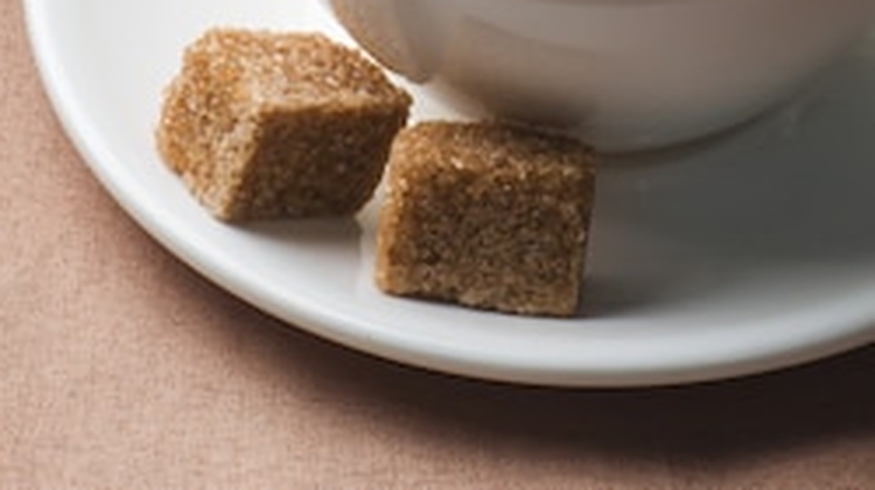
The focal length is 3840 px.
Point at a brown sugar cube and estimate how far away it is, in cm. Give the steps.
Position in the image: (278, 124)
Edge pixels: (162, 120), (400, 127)
Size in pixels = sqrt((400 - 162)^2 + (127 - 120)^2) = 238 px
True size ≈ 2.9 cm
Distance = focal length * true size / size in pixels = 3840 * 2.9 / 238 = 46.8 cm
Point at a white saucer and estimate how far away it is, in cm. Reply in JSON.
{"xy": [666, 225], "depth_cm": 46.8}
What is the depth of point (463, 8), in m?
0.446
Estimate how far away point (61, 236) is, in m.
0.493
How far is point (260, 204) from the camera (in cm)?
46.4
